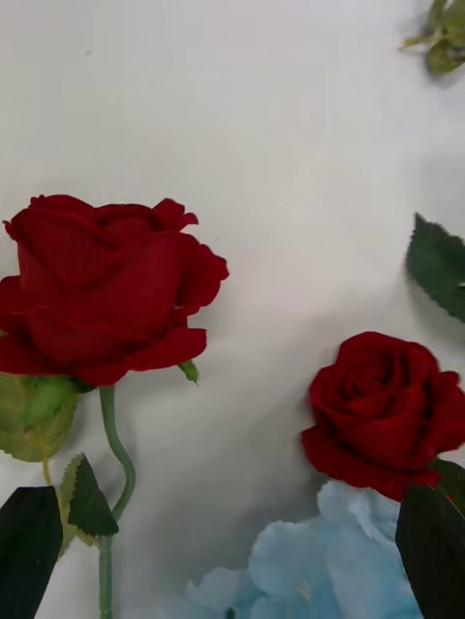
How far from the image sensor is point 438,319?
26.4 cm

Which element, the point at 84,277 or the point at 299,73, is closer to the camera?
the point at 84,277

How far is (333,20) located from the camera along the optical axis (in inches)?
9.31

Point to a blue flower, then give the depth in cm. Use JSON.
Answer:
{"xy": [311, 571], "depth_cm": 15.1}

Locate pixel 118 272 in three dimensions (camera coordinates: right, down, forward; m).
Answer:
(-0.035, -0.012, 0.119)

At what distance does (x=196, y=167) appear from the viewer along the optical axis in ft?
0.659

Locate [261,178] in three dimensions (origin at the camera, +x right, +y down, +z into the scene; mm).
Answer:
(17, -75, 215)

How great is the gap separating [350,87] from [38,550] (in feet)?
0.913

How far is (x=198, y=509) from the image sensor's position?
7.76 inches

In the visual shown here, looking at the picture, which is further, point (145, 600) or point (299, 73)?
point (299, 73)

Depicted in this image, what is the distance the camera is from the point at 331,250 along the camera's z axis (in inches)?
9.12

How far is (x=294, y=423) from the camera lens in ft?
0.718

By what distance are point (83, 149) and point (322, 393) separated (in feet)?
0.564

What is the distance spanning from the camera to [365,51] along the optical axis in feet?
0.806

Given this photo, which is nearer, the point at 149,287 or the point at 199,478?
the point at 149,287

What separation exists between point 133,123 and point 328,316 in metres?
0.151

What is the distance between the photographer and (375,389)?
18.5 cm

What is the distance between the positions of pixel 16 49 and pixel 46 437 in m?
0.174
